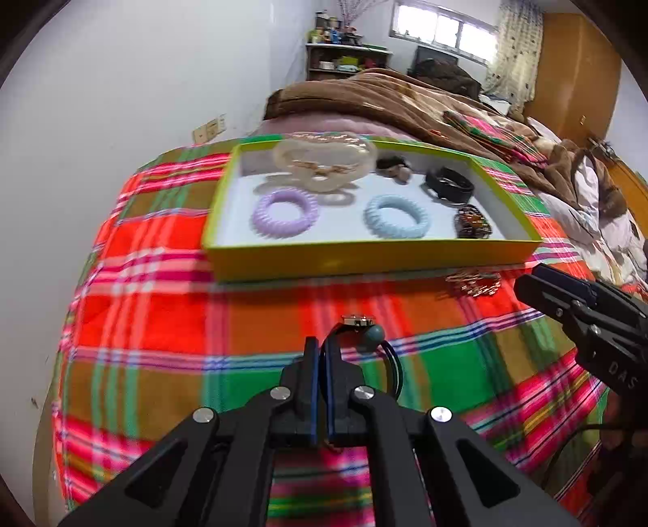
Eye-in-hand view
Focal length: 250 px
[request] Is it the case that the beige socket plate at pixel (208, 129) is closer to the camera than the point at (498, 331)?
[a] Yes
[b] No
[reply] [b] No
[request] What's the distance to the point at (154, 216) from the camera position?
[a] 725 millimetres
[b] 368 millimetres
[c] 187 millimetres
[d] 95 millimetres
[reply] [c] 187 millimetres
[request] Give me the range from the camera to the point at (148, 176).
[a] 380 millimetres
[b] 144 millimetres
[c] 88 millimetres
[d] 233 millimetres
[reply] [d] 233 millimetres
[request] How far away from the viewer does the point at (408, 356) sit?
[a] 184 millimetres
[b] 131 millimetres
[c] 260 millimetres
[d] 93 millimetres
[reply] [b] 131 millimetres
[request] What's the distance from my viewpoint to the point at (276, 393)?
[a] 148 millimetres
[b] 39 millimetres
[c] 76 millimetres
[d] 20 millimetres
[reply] [c] 76 millimetres
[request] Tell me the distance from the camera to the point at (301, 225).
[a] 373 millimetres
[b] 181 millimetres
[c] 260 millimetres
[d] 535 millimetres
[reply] [b] 181 millimetres
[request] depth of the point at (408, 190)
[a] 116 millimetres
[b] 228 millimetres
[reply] [b] 228 millimetres
